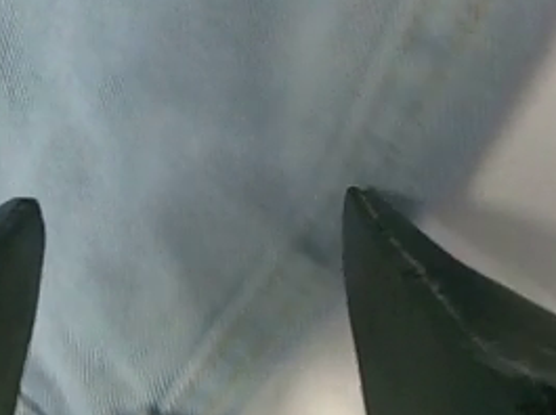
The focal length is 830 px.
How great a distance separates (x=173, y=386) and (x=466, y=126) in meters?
0.089

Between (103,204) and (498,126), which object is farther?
(103,204)

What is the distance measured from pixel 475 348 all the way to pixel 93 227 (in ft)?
0.415

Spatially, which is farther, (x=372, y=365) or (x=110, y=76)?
(x=110, y=76)

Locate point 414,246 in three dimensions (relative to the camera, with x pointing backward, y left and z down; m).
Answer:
(-0.113, -0.018, 0.005)

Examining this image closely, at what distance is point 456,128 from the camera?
131 millimetres

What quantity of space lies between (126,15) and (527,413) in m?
0.123

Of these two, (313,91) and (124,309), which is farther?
(124,309)

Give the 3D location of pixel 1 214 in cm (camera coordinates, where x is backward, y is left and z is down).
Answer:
(-12.6, 4.4, 0.1)

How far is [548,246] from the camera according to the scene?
13.2 cm

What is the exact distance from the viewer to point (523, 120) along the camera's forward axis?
0.124 m

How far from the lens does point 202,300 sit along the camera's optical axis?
173 mm

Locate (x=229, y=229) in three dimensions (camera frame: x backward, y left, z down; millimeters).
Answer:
(-165, 10, 4)

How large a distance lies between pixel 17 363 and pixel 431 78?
7.7 centimetres

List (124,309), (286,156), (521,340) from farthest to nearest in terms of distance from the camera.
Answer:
1. (124,309)
2. (286,156)
3. (521,340)

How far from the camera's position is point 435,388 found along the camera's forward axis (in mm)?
88

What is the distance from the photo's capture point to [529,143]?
125mm

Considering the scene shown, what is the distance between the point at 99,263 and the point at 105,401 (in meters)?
0.031

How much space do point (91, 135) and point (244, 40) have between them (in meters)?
0.051

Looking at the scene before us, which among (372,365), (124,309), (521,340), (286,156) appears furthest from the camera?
(124,309)

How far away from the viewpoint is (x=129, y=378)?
18.5cm

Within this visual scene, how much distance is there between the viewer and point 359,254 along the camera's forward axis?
0.433 feet

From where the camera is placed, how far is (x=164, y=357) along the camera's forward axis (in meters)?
0.181
